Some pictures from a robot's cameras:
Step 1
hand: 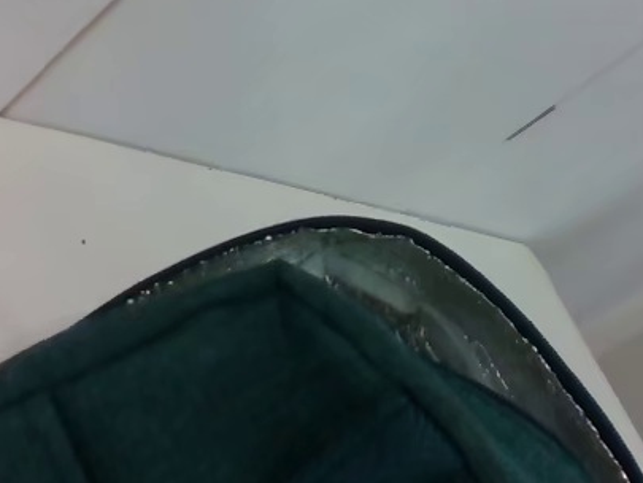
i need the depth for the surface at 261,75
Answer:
50.8 cm
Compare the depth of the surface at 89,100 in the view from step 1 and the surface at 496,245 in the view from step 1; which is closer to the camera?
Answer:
The surface at 89,100 in the view from step 1
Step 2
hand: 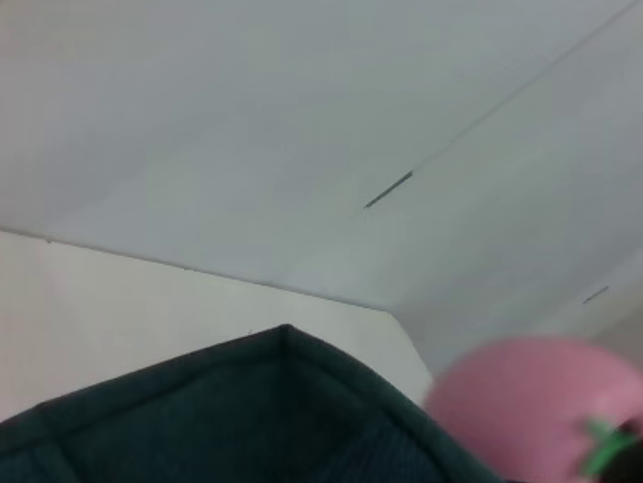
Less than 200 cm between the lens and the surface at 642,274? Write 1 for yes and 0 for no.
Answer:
1
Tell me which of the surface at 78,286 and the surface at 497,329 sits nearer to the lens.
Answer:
The surface at 78,286
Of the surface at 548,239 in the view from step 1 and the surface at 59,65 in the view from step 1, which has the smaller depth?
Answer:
The surface at 59,65 in the view from step 1
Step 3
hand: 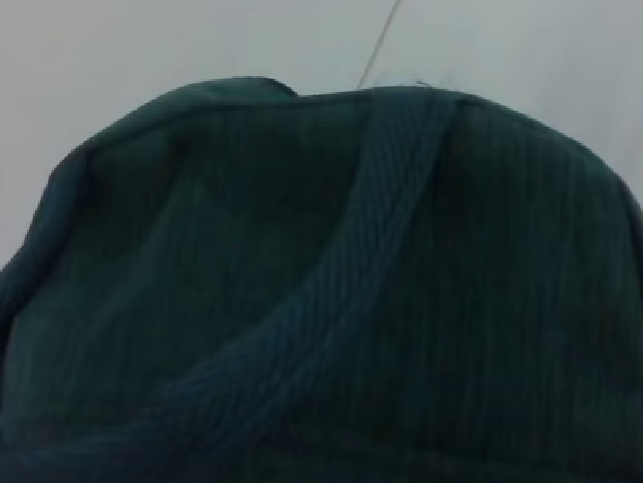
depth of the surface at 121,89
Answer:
48.2 cm
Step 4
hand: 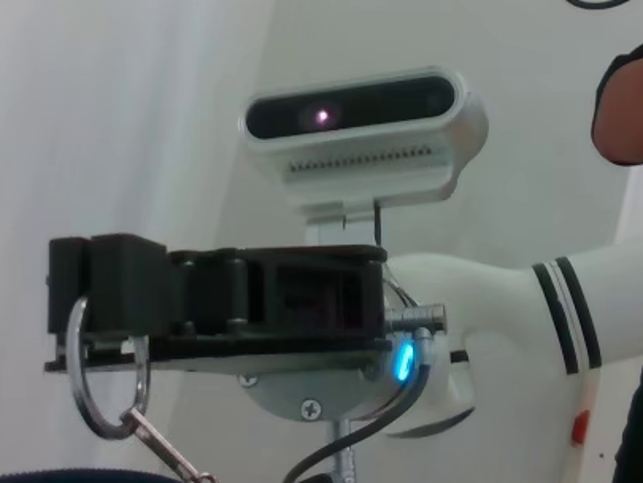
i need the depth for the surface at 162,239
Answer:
118.9 cm
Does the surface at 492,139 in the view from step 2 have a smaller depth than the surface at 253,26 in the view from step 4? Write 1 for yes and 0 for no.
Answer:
1
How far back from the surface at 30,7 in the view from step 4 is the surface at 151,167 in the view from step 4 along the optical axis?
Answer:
35.0 cm
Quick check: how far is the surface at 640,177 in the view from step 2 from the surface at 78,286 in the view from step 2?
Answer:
58.1 cm
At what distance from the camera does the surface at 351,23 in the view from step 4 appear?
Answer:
140.5 cm
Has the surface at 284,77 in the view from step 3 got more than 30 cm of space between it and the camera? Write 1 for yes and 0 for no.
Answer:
1
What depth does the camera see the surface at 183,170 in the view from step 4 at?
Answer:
119.8 cm
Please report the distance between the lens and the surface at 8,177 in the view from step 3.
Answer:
45.2 cm
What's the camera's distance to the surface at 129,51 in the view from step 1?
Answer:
45.2 cm
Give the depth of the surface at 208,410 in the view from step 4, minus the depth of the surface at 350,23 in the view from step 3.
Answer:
80.1 cm
